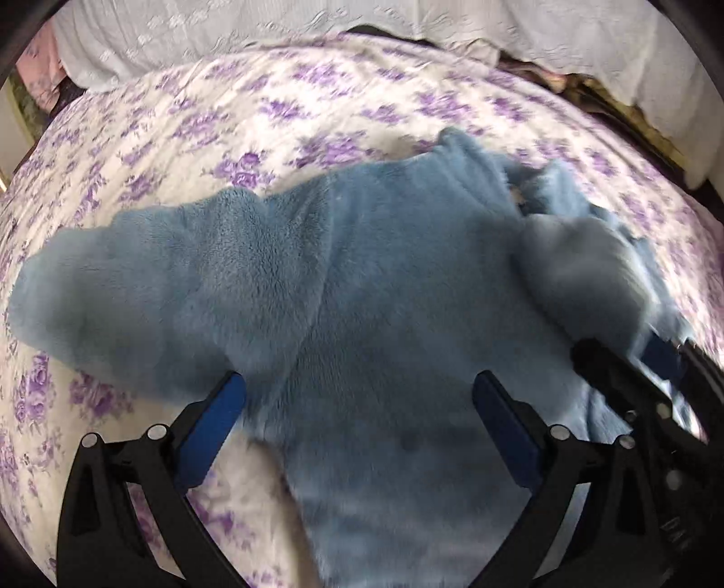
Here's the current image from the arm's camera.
Give me the range from the camera to the floral bed seen at 203,118. (in inches) Round it. Leave out the unit.
Answer:
9
Give me the range from the camera to point 526,354. (in inches) Round it. Leave out the unit.
Answer:
5
Give me the range from the camera to point 291,110. (in inches) Round it. Leave out the unit.
Answer:
9
Give me the range from the camera to point 278,214. (in inches) Round it. Leave out the unit.
Answer:
6
Give me the range from the camera to point 495,478. (in inches) Round it. Leave out the unit.
Answer:
4
Give me the range from the camera to point 262,262. (in inches) Round it. Leave out the unit.
Answer:
5
Let me know the depth of point 342,394. (in inches) Round it. Leave out the unit.
Answer:
4
